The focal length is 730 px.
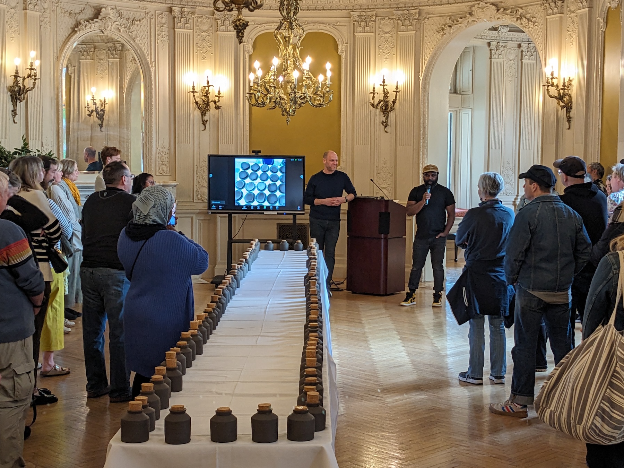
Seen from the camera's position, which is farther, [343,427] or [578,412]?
[343,427]

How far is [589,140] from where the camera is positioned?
27.8 feet

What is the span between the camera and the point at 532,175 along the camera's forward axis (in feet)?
14.3

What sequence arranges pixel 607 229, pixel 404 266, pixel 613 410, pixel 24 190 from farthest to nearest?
pixel 404 266 > pixel 24 190 > pixel 607 229 > pixel 613 410

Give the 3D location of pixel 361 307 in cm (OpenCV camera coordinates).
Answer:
(58, 85, 846)

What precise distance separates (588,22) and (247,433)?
7825 millimetres

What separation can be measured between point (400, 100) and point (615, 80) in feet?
9.93

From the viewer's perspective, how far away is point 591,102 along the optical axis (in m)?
8.47

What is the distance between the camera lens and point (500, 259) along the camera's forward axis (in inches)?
206

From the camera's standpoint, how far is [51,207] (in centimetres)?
486

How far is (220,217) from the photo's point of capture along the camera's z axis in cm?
1031

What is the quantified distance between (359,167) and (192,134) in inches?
94.1

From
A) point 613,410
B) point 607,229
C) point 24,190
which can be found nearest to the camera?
point 613,410

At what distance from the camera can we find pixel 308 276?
14.4 feet

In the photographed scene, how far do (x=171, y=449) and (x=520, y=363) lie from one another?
2.96 m

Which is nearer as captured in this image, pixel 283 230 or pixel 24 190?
pixel 24 190

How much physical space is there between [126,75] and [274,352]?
25.9 feet

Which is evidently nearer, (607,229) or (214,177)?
(607,229)

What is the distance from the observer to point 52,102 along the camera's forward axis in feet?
30.0

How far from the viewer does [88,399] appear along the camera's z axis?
4.95m

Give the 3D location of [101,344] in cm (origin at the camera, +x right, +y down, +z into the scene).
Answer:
(-144, 76, 500)

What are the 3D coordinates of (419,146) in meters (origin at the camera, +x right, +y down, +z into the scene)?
(1.50, -1.21, 10.11)

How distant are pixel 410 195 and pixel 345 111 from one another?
2.05 m
